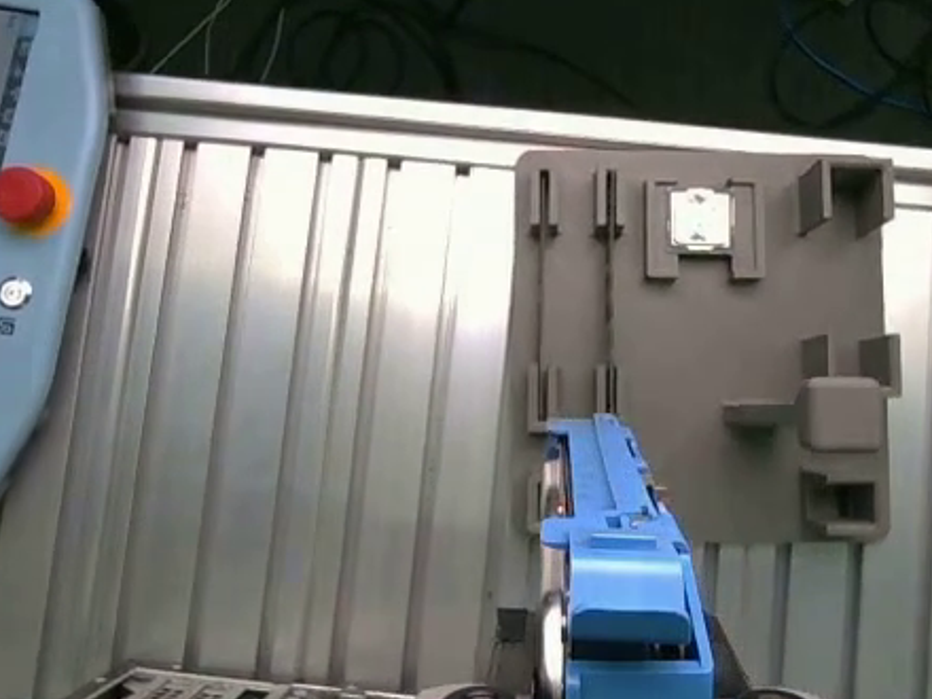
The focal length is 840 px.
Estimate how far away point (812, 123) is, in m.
1.300
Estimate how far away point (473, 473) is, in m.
0.459
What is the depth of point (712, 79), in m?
1.310
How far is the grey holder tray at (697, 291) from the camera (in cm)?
43.7
